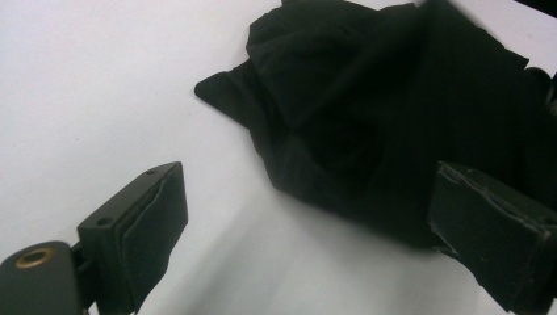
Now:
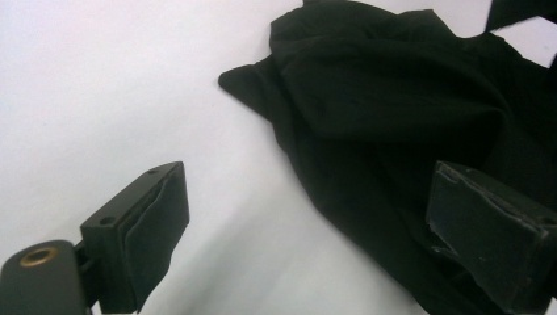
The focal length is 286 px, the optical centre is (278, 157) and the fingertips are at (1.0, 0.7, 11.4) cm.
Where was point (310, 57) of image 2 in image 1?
[288, 51]
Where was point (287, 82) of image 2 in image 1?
[265, 81]
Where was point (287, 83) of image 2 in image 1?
[265, 82]
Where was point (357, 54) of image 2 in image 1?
[334, 48]
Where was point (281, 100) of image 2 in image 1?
[259, 106]
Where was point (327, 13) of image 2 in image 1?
[305, 12]
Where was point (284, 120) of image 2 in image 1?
[260, 125]
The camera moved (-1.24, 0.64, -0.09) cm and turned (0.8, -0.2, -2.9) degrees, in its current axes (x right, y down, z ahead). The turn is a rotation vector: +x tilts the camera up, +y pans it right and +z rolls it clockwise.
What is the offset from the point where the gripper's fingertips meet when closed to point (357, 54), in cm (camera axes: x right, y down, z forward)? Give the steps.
Match in image 1: (334, 48)
Lens distortion: small
Corrected for the turn = (334, 48) rotated by (-0.8, 0.2, 2.9) degrees = (340, 55)
Parallax in x = 340 - 357 = -17 px
Pixels from centre = 340 - 278 = 62 px
Depth = (focal length * move right - pixels from centre * move ahead) / parallax = (286 * (-1.24) - 62 * (-0.09)) / (-17) = (-354.64 - (-5.58)) / (-17) = -349.06 / (-17) = 20.5 cm
Right of the camera = (x - centre x) * depth / focal length = (357 - 278) * 20.5 / 286 = 5.7 cm
Down from the camera = (y - centre y) * depth / focal length = (54 - 157) * 20.5 / 286 = -7.4 cm
Offset = (right, down, depth) - fingertips = (5.7, -7.4, 20.5) - (1.0, 0.7, 11.4) = (4.7, -8.1, 9.1) cm
Between the fingers? no
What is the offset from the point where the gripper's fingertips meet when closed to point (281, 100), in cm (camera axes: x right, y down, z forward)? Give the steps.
Match in image 1: (259, 106)
Lens distortion: small
Corrected for the turn = (259, 106) rotated by (-0.8, 0.2, 2.9) degrees = (263, 109)
Parallax in x = 263 - 281 = -18 px
Pixels from centre = 263 - 278 = -15 px
Depth = (focal length * move right - pixels from centre * move ahead) / parallax = (286 * (-1.24) - (-15) * (-0.09)) / (-18) = (-354.64 - 1.35) / (-18) = -355.99 / (-18) = 19.8 cm
Right of the camera = (x - centre x) * depth / focal length = (281 - 278) * 19.8 / 286 = 0.2 cm
Down from the camera = (y - centre y) * depth / focal length = (100 - 157) * 19.8 / 286 = -3.9 cm
Offset = (right, down, depth) - fingertips = (0.2, -3.9, 19.8) - (1.0, 0.7, 11.4) = (-0.8, -4.6, 8.4) cm
Between the fingers? no
